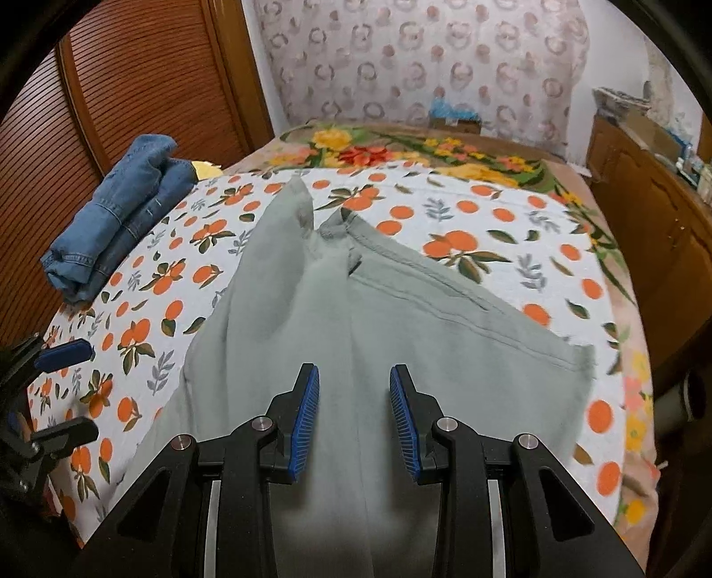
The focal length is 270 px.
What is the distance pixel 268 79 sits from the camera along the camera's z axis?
1.499 metres

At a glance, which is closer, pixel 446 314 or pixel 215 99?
pixel 446 314

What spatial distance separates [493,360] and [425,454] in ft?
0.318

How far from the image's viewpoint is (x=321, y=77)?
1.451 metres

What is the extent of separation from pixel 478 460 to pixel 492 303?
0.134m

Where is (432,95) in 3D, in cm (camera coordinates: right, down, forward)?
(51.5, -137.2, 138.0)

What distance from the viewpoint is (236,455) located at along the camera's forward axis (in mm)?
65

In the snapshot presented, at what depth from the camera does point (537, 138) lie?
130.9cm

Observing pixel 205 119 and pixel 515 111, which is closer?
pixel 205 119

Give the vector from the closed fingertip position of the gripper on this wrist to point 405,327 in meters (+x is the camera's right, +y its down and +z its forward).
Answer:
(0.030, -0.022, 0.036)

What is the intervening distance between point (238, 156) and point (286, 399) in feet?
4.238

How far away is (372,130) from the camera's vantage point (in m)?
1.125

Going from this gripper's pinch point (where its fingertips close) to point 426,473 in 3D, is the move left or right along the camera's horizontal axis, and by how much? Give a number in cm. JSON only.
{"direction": "right", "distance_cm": 2.0}

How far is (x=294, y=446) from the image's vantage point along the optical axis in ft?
0.249

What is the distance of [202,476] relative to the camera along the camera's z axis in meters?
0.064

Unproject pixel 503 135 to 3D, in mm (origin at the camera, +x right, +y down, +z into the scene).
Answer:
(1014, -1140, 1410)

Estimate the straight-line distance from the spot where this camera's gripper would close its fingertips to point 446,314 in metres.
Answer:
0.077

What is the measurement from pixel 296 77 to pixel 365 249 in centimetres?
210.0

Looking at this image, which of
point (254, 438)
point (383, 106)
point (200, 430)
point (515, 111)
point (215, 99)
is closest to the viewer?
point (254, 438)

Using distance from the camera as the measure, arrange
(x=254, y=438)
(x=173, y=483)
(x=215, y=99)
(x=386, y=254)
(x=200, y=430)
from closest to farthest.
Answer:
1. (x=173, y=483)
2. (x=254, y=438)
3. (x=200, y=430)
4. (x=386, y=254)
5. (x=215, y=99)

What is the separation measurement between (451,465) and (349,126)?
143.3cm

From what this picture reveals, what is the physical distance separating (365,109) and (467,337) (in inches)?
78.59

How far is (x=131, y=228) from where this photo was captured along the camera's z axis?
0.276 m

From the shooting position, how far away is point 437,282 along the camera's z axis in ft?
0.608

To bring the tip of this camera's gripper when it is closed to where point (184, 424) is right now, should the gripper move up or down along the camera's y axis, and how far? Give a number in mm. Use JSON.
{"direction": "down", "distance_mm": 31}

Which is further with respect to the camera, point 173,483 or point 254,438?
point 254,438

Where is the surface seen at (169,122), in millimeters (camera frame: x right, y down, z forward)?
(-675, -667, 677)
